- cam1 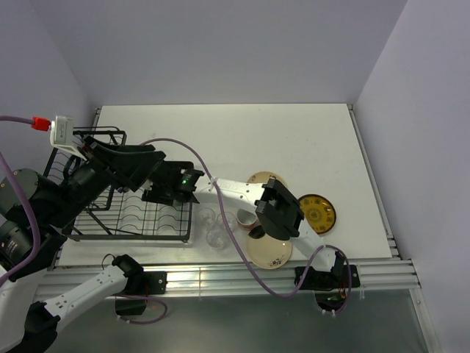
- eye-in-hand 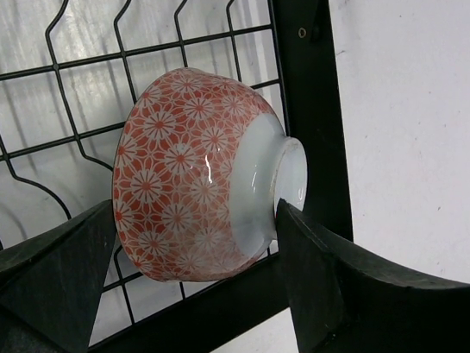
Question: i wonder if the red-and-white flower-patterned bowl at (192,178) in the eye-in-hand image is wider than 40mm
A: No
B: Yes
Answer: B

